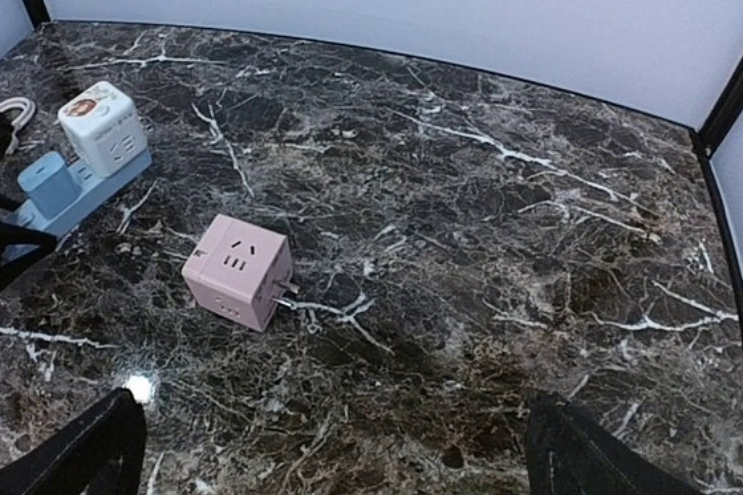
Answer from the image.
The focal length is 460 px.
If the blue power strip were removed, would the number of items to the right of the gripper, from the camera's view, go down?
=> no
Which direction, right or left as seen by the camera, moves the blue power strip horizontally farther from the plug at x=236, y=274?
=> left
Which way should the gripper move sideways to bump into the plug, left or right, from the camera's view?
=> left
